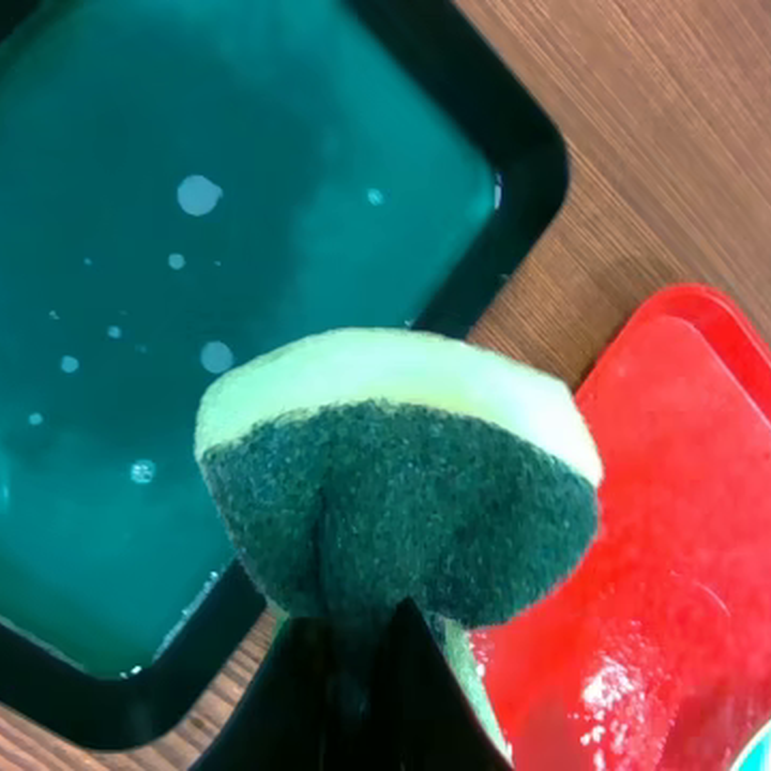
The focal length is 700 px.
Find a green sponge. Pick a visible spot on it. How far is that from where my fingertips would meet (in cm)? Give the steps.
Where the fingertips would meet: at (351, 633), depth ≈ 9.5 cm
Green sponge: at (397, 457), depth ≈ 7.8 cm
Forward = object depth − fingertip depth = 7.8 − 9.5 = -1.7 cm
Right of the fingertips ≈ 0.5 cm
Down from the fingertips ≈ -2.6 cm
Distance = √(forward² + right² + down²) = √((-1.7)² + 0.5² + (-2.6)²) = 3.1 cm
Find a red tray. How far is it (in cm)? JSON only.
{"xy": [754, 585], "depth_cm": 37.0}
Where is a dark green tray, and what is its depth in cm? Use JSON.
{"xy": [112, 191], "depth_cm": 23.9}
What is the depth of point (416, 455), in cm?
7.8
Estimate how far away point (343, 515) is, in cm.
8.0
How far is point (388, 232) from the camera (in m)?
0.278
